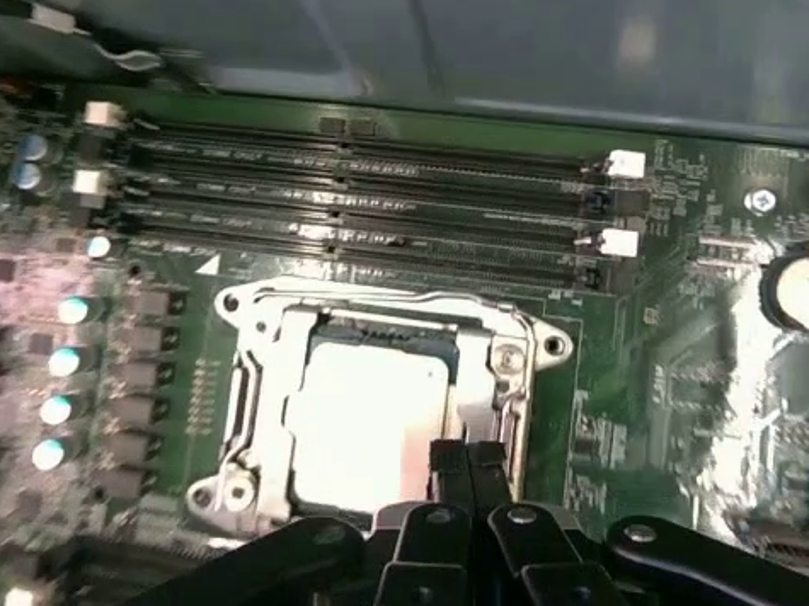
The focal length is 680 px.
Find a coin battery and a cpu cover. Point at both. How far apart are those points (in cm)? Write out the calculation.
Coin battery: at (806, 290), depth ≈ 17.7 cm
Cpu cover: at (269, 373), depth ≈ 18.9 cm
Gap across the image ≈ 14.6 cm
Depth gap = 18.9 - 17.7 = 1.2 cm
Total distance = √(gap across the image² + depth gap²) = √(14.6² + 1.2²) = 14.6 cm
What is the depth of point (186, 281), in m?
0.201
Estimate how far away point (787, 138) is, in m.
0.184
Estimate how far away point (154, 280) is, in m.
0.202
